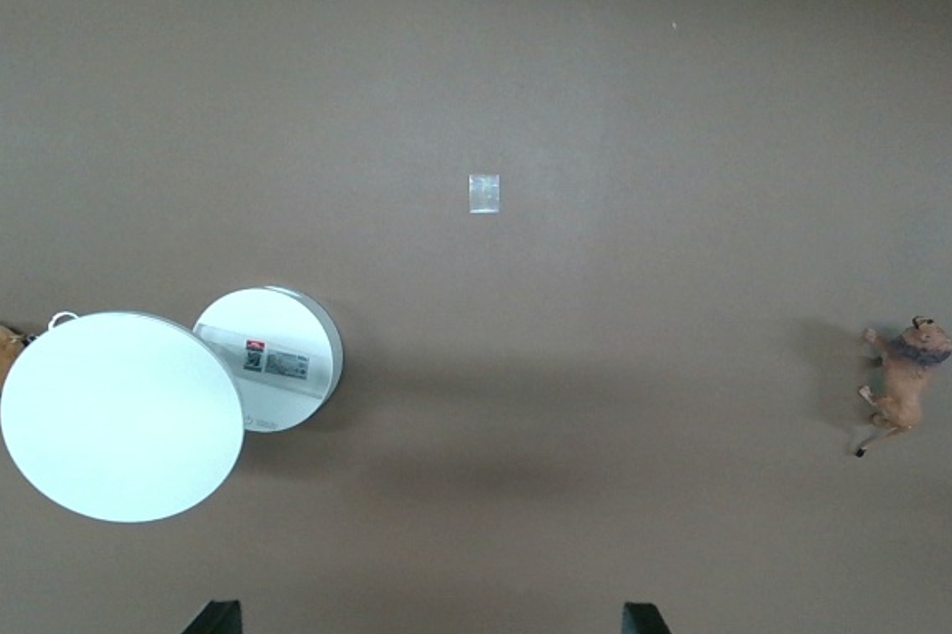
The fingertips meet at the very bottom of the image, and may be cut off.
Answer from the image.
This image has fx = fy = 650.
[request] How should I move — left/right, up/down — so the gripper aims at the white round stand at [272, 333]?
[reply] 153 mm to the left; 63 mm up
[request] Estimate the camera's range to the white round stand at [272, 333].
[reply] about 517 mm
